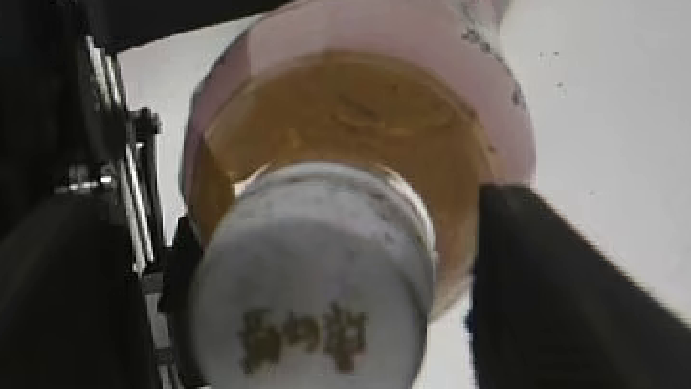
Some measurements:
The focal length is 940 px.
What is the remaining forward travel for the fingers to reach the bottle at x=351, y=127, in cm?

1.9cm

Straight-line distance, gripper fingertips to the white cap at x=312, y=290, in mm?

20mm

